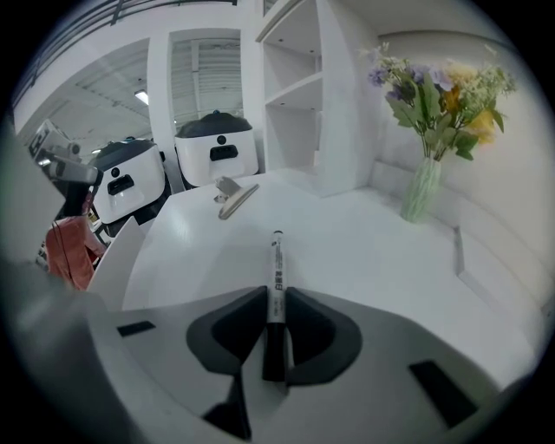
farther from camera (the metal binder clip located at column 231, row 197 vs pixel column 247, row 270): The metal binder clip located at column 231, row 197.
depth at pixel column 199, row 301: 11.4 cm.
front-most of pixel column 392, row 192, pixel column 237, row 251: Pixel column 237, row 251.
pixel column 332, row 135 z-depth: 21.3 cm.
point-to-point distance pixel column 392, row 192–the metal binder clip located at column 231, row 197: 43.6 cm.
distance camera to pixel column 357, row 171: 30.4 cm.
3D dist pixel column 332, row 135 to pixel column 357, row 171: 14.3 cm.
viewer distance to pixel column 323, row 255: 15.3 cm.
